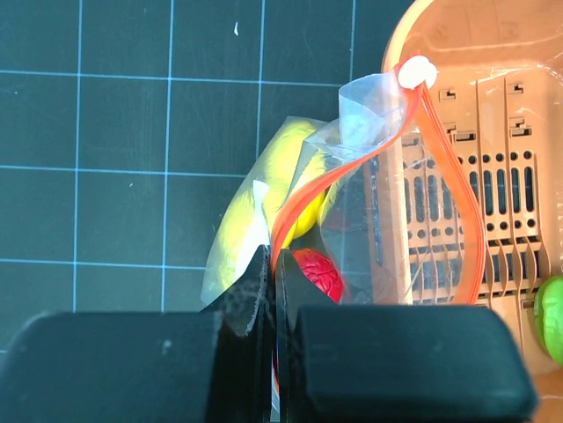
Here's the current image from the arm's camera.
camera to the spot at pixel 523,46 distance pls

roughly 34.3cm

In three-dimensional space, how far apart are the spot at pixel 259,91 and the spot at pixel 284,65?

roughly 4.0cm

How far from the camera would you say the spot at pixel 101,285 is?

roughly 39.9cm

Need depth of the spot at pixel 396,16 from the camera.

roughly 38.9cm

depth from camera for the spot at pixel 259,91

roughly 39.1cm

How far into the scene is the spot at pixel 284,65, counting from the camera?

roughly 39.0cm

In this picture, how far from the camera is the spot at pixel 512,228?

roughly 38.5cm

